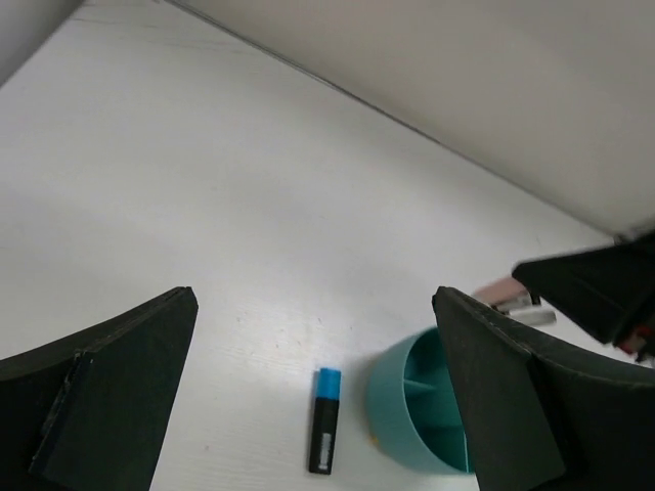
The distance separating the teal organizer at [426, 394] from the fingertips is 0.308 m.
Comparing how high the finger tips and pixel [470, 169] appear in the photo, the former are lower.
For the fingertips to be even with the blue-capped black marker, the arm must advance 0.060 m.
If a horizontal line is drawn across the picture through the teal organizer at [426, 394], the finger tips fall above it.
